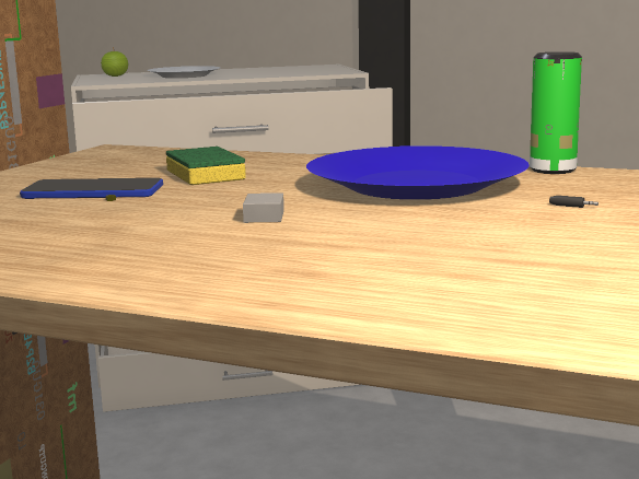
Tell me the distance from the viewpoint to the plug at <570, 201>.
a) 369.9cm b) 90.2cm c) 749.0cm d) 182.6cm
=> b)
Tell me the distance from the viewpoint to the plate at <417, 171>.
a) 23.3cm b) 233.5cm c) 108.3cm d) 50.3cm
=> c)
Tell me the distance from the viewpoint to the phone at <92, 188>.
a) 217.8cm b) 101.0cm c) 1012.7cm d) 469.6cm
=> b)
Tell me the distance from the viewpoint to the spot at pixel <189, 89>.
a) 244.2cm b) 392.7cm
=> a)
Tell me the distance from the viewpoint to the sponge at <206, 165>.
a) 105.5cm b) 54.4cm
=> a)
